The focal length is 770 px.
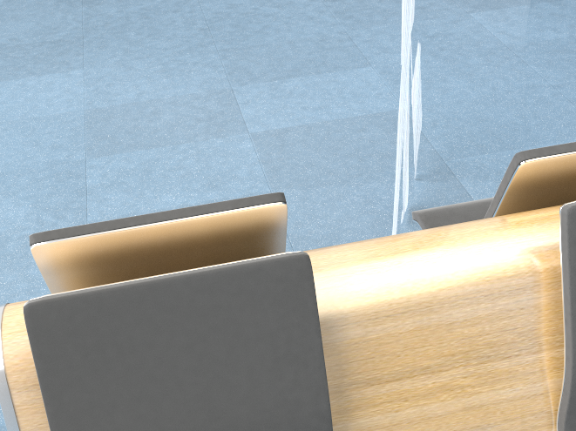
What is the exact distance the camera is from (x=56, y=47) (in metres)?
4.48

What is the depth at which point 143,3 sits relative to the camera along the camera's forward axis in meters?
4.99

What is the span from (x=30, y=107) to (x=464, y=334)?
2981 millimetres

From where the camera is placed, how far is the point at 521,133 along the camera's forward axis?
11.1ft

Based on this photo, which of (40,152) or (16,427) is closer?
(16,427)

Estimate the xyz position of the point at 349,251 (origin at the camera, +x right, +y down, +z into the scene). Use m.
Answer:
(0.12, 0.07, 1.50)

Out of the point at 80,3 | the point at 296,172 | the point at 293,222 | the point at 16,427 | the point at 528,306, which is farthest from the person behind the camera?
the point at 80,3

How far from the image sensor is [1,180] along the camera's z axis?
3.31 m

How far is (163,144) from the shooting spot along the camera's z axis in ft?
11.4

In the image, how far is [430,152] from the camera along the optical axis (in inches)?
130

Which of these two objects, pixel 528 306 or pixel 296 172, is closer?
pixel 528 306

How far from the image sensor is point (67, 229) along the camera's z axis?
1.43 metres

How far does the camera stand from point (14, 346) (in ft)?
4.45

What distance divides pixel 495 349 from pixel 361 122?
2.15 metres

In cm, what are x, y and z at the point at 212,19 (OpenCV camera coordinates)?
(-46, -118, 470)

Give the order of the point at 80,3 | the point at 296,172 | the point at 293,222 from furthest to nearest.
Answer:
the point at 80,3 → the point at 296,172 → the point at 293,222

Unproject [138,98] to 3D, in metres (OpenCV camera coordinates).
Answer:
(-0.75, -0.58, 3.88)

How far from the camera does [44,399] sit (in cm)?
130

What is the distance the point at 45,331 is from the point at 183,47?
3.31 metres

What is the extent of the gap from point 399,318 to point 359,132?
6.87ft

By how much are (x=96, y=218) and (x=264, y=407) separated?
1.84 meters

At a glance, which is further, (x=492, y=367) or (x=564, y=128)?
(x=564, y=128)

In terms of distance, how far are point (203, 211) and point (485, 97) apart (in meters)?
2.54
